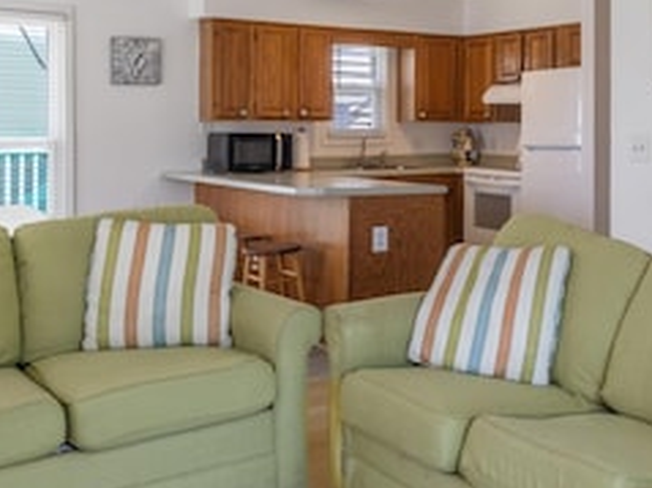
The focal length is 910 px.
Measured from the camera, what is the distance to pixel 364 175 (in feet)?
23.4

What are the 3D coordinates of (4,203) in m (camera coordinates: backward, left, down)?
(-6.53, 2.07, -0.30)

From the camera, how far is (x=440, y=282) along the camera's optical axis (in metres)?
3.02

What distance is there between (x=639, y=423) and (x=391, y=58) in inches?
228

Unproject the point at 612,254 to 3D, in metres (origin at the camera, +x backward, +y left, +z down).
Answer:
(-2.73, -0.89, 0.04)

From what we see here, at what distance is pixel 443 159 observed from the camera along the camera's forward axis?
314 inches

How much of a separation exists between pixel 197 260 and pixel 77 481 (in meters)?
0.85

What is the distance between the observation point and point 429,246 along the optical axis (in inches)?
207

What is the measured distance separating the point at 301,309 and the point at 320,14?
4519mm

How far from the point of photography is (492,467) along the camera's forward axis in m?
2.27

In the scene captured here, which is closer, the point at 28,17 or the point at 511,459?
the point at 511,459

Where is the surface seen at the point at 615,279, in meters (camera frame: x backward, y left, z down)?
(-2.67, -0.87, 0.11)

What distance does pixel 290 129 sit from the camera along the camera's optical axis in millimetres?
7426

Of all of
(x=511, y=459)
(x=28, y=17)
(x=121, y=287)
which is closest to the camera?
(x=511, y=459)

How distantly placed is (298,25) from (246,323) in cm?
430

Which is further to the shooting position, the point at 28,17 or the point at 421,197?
the point at 28,17

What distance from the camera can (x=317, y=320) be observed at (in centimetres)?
309

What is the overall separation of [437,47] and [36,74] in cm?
313

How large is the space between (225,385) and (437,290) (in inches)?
28.4

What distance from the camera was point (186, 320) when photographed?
3245 millimetres

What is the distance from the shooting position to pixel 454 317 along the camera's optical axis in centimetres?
289

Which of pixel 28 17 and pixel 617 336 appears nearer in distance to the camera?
pixel 617 336

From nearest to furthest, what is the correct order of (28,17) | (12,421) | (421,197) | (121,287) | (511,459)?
(511,459), (12,421), (121,287), (421,197), (28,17)
